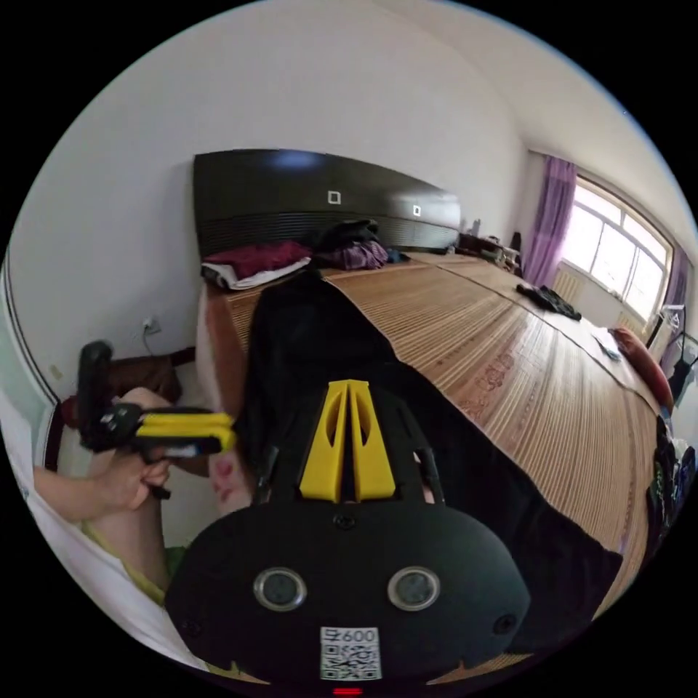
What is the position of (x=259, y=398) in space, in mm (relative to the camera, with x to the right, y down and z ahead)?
(-149, 71, 336)

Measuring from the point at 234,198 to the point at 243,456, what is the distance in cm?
127.4

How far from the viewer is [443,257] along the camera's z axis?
5.341 feet

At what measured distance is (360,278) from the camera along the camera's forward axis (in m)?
0.86

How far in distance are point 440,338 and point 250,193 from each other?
4.064 feet

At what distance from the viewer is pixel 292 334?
0.47 metres

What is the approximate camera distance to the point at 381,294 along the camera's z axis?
2.425ft

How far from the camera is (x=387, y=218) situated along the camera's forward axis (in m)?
1.44

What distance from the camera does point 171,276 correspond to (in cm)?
95.4

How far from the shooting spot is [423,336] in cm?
55.2

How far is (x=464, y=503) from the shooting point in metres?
0.22

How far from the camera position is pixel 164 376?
1.02 metres

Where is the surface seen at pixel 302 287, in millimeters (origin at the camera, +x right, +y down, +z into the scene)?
(-129, -212, 590)

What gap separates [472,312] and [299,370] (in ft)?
2.26

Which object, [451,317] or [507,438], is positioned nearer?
[507,438]

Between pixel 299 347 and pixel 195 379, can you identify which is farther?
pixel 195 379

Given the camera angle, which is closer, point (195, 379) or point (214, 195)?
point (214, 195)

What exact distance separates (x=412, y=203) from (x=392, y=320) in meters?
1.61

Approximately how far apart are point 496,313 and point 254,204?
1.37 meters

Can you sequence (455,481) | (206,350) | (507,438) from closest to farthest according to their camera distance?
1. (455,481)
2. (507,438)
3. (206,350)

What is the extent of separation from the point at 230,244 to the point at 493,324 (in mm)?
1371

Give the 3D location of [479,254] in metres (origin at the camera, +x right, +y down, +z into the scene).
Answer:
(1.638, -1.262, 1.997)

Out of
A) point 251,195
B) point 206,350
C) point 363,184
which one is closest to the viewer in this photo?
point 206,350
